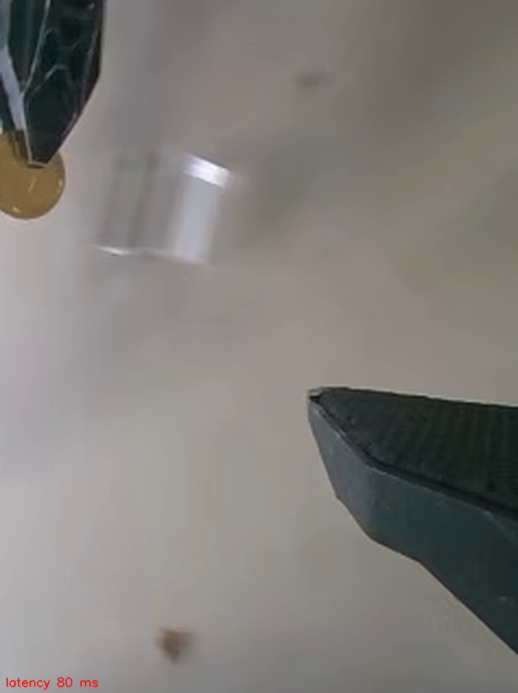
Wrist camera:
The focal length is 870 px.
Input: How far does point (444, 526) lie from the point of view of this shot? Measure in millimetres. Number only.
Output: 70
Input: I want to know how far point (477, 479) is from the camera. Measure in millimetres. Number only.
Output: 70
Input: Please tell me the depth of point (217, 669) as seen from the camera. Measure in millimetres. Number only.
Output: 234
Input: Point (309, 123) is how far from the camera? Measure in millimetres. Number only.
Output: 232
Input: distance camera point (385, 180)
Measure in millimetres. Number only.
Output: 212
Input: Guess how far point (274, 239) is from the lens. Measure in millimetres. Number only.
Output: 239
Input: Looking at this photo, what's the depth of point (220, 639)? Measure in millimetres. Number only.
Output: 235
